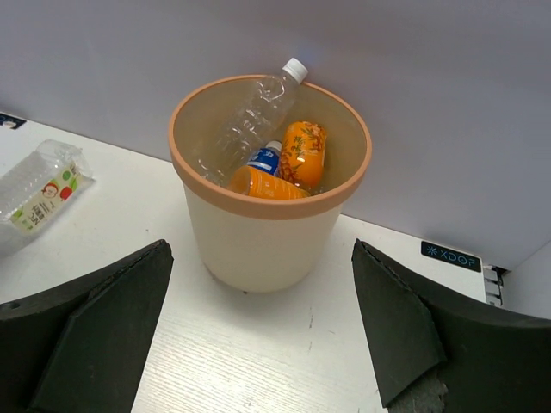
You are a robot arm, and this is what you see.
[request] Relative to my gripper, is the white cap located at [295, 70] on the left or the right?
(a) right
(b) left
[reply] (a) right
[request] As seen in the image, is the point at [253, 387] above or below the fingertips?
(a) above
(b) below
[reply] (b) below
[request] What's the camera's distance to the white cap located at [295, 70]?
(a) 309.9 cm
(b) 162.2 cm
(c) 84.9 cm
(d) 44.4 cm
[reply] (d) 44.4 cm
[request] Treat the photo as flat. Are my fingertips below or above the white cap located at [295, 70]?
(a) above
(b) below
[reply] (b) below
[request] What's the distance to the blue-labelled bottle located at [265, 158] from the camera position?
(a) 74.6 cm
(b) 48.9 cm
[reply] (b) 48.9 cm
